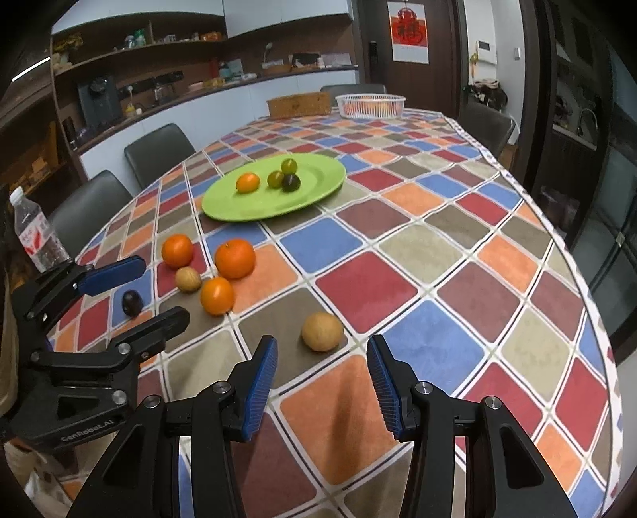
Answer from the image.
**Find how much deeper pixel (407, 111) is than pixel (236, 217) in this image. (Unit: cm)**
55.5

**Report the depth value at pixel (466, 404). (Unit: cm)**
7.0

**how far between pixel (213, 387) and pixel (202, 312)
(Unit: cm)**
14.6

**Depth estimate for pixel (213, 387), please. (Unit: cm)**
7.5

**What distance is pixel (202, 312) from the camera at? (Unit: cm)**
20.2

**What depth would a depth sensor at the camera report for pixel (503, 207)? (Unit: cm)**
27.5

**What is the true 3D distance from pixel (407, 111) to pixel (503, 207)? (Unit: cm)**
81.2

